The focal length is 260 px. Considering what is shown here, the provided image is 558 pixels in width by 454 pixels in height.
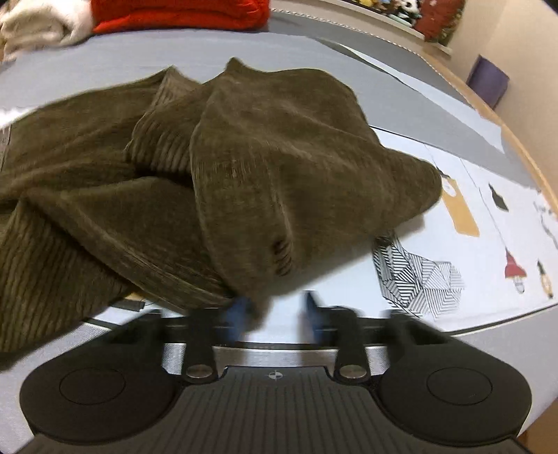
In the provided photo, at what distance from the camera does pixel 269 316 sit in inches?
7.87

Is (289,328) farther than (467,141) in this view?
No

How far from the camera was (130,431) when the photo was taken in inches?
1.31

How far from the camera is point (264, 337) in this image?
0.623 feet

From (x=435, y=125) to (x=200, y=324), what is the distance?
0.61 m

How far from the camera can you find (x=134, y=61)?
40.9 cm

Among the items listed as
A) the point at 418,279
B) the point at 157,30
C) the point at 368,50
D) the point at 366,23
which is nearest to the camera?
the point at 418,279

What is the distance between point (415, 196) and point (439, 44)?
4.723 ft

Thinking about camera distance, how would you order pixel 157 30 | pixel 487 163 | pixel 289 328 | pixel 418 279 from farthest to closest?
pixel 157 30 > pixel 487 163 > pixel 418 279 > pixel 289 328

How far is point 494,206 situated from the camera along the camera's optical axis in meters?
0.37

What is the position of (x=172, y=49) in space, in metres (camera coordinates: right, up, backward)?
(-0.255, 0.441, -0.460)

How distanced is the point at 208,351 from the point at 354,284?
186 mm

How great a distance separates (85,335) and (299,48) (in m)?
0.74

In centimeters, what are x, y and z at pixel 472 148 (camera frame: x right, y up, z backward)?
(46.0, 20.8, -47.1)

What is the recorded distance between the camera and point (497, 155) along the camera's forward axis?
0.50m

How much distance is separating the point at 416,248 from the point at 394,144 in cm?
19.9

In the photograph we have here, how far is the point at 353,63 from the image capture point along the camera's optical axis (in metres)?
0.57

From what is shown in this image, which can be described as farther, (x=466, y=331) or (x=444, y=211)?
(x=444, y=211)

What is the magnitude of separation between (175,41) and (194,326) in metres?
0.71

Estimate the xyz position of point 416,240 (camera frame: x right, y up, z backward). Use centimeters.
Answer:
(16.0, -0.6, -27.7)

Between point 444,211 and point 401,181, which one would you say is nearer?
point 401,181

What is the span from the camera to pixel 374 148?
0.729ft

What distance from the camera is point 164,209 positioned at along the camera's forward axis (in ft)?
0.55
